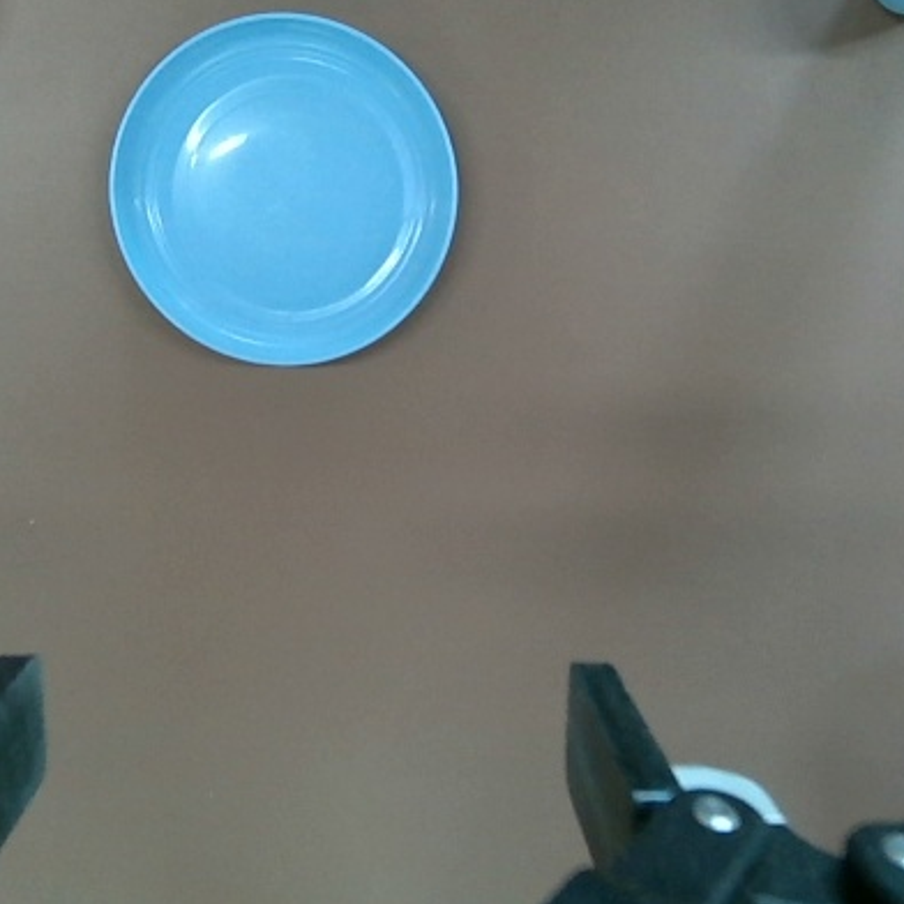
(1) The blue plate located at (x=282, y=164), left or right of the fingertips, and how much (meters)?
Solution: Left: 0.039 m.
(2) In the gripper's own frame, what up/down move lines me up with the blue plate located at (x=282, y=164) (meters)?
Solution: Up: 0.131 m.
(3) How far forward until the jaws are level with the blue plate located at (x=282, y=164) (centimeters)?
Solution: 38.0 cm.
